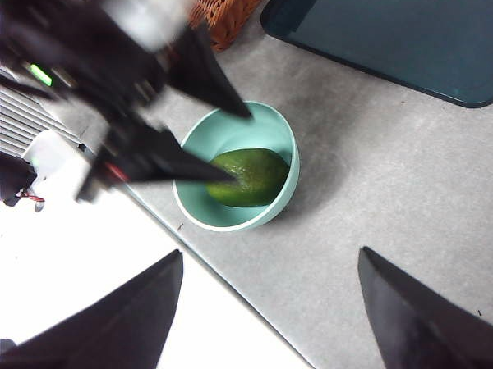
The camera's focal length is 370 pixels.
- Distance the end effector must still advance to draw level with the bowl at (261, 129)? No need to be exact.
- Looks like 25 cm.
